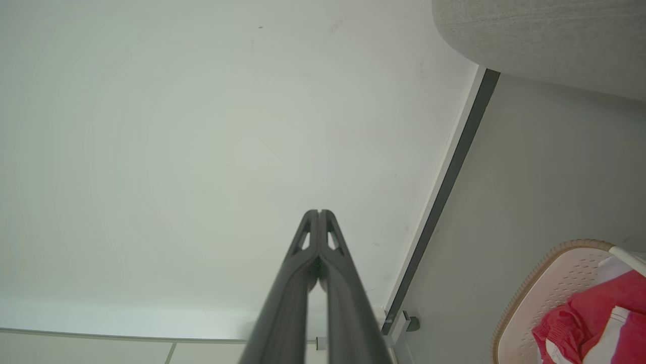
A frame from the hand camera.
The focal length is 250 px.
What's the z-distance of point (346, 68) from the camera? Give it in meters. It's 0.588 meters away.
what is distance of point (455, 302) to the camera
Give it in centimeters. I'd say 74.9 centimeters.
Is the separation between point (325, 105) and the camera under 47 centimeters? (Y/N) N.
